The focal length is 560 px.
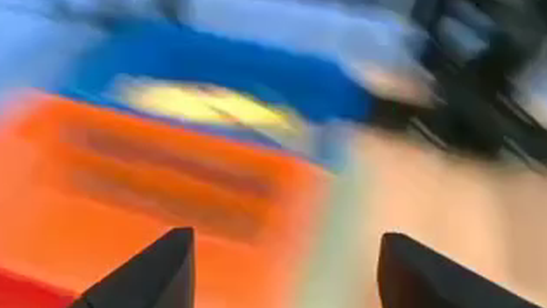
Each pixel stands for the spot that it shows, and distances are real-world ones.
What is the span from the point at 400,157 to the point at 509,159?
120 mm

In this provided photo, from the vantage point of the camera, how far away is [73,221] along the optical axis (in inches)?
10.03

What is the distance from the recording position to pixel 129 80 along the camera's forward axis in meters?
0.366

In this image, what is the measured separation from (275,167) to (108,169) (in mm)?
82

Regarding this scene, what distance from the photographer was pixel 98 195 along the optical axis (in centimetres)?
27.1

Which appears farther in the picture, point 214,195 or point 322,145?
point 322,145

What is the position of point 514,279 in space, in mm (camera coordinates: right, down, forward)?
(203, 106, 491)

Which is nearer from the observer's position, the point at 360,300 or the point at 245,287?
the point at 245,287

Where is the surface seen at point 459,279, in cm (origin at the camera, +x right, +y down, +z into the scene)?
(2.8, 1.9, 8.6)

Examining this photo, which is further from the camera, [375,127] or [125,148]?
[375,127]

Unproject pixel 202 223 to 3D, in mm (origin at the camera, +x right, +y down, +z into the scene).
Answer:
(-35, 34, 270)

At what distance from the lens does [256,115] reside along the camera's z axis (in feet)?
1.035

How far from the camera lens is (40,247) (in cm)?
23.6

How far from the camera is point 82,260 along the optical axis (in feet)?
0.773

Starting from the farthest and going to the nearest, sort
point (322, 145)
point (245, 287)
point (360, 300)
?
point (360, 300) > point (322, 145) > point (245, 287)

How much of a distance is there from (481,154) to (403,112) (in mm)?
97

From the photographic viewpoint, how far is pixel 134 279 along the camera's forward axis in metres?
0.081

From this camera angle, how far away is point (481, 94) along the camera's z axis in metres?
0.629

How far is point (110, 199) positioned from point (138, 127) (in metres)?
0.039

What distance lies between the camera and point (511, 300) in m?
0.079

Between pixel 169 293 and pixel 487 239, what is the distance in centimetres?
49.9

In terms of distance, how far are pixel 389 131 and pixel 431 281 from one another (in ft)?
1.929

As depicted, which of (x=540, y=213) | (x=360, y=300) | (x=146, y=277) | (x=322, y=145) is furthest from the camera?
(x=540, y=213)
